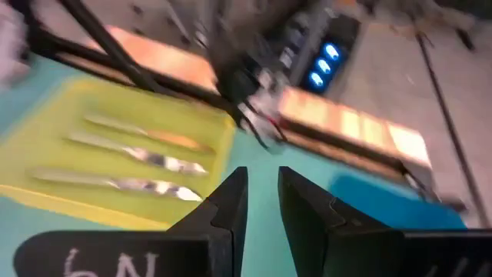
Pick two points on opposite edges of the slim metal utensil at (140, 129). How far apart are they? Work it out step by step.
True size ≈ 20.4 cm
Opposite edges: (85, 115), (210, 148)
Size in pixels = √((210 - 85)² + (148 - 115)²) = 129 px
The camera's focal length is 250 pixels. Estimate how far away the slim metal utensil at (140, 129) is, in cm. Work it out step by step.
Depth = focal length · true size / size in pixels = 250 · 20.4 / 129 = 39.5 cm
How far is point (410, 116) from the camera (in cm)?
203.4
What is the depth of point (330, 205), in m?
0.071
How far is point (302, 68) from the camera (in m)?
1.533
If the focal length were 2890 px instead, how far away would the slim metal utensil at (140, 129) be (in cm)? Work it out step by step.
Depth = focal length · true size / size in pixels = 2890 · 20.4 / 129 = 457.0 cm
